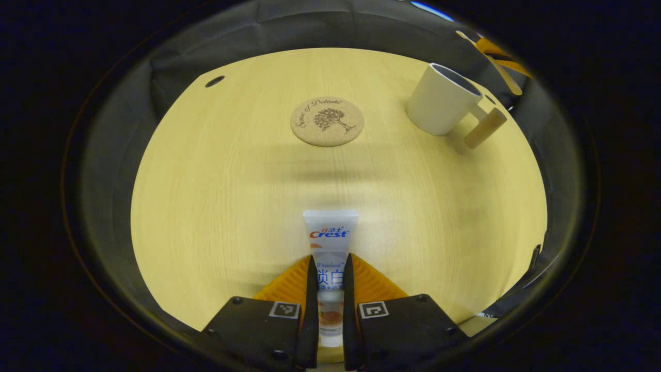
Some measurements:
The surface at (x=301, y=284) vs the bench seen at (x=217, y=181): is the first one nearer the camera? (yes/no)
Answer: Yes.
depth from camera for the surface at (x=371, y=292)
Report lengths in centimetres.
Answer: 8.6
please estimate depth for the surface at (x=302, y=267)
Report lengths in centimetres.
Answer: 12.1
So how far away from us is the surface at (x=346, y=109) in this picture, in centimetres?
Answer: 20.2
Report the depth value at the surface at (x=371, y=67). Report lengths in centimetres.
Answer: 25.1
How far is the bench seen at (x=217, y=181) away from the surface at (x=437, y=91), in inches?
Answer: 11.7
